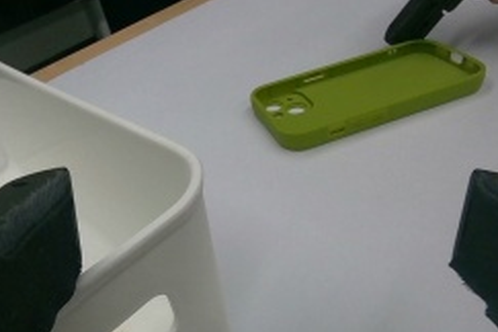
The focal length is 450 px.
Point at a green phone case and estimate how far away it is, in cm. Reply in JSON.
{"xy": [347, 97], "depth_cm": 31.8}
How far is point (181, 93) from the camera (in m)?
0.376
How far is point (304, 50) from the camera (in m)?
0.403
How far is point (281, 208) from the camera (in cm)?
24.7
